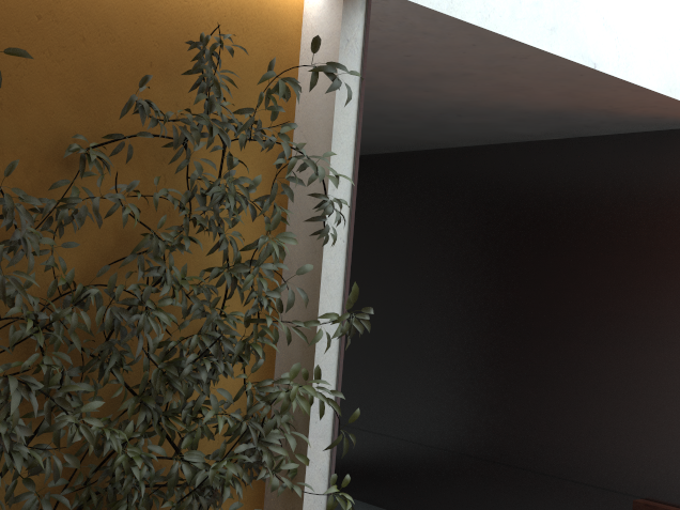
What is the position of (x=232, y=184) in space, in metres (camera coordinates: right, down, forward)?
(-0.37, -0.25, 3.32)

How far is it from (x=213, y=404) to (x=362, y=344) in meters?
4.92

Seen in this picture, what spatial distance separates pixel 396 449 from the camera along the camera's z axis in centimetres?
780

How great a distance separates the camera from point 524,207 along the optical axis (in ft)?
22.9

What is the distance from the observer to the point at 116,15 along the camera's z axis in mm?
3349

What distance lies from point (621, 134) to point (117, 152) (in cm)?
416

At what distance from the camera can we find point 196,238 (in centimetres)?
329

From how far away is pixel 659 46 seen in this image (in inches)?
201

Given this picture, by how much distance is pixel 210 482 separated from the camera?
10.3ft

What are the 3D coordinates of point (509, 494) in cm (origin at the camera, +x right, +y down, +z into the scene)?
(124, 175, 686)

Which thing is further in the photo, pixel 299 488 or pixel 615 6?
pixel 615 6

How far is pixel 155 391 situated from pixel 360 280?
5.16 metres

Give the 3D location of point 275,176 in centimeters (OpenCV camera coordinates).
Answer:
(-23, -28, 342)

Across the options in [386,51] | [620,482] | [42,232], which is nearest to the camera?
[42,232]

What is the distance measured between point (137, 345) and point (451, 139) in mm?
4272

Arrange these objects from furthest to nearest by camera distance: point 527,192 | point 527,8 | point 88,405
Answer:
point 527,192 > point 527,8 > point 88,405

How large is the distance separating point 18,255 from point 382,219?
5.44 meters

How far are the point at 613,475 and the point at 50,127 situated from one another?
14.7 ft

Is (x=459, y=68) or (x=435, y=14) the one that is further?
(x=459, y=68)

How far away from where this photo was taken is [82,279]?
129 inches

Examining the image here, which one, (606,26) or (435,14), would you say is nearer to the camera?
(435,14)

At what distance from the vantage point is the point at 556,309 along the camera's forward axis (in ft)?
21.9

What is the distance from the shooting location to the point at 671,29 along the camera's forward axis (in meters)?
5.19
